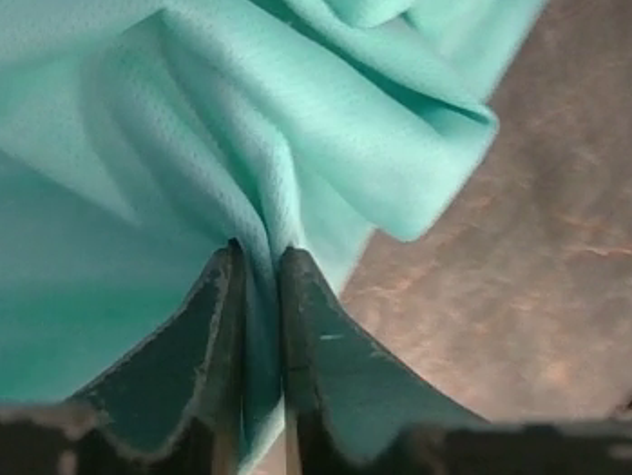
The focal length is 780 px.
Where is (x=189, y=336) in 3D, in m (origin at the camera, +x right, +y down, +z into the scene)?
(-0.016, 0.012, 0.099)

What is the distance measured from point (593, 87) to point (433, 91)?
0.147 m

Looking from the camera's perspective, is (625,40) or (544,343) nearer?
(625,40)

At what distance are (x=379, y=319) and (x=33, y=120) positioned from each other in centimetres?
14.6

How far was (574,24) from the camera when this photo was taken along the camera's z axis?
28.1cm

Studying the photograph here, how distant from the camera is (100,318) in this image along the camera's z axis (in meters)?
0.185

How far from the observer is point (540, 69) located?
0.910 ft

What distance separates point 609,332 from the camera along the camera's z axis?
0.351 metres

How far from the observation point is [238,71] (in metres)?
0.137

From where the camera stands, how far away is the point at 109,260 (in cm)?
18.2

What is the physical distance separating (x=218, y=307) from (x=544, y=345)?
242mm

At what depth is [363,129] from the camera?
0.503ft

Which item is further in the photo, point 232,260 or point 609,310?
point 609,310

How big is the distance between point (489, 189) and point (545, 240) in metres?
0.042

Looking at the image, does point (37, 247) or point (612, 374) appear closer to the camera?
point (37, 247)

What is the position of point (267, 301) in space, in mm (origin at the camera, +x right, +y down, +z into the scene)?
(-8, 10, 132)

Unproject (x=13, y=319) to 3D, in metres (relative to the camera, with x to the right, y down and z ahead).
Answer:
(-0.070, 0.019, 0.179)

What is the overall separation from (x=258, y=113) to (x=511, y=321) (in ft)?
0.632

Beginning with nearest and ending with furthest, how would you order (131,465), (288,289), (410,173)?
(131,465), (288,289), (410,173)

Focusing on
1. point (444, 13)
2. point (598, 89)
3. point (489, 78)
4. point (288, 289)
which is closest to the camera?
point (288, 289)

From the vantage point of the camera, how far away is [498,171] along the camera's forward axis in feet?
0.917

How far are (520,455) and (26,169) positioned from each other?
157 mm

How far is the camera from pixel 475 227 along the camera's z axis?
0.280 m
